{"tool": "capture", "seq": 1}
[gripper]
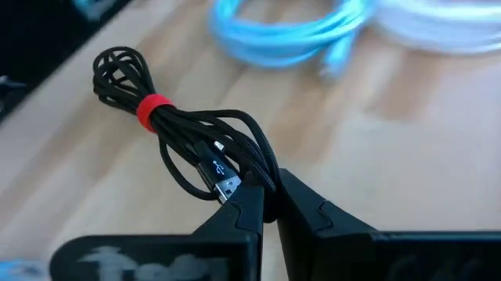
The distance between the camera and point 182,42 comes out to 24.3 cm.
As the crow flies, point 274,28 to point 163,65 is 10.7 cm.
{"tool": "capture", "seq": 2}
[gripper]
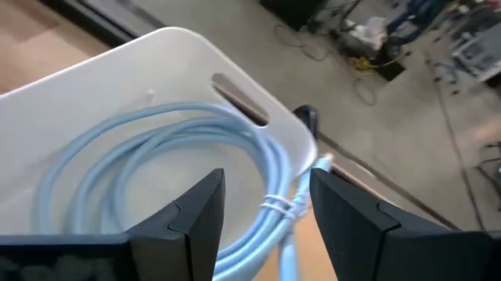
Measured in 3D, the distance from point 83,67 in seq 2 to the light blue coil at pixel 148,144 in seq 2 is 6.4 cm.
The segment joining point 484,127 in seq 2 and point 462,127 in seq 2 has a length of 64.0 cm.
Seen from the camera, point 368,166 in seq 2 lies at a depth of 193.4 cm.
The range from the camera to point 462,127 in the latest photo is 326.5 cm.
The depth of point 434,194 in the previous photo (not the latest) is 13.8 cm.
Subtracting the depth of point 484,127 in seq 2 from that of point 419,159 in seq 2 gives -120.9 cm.
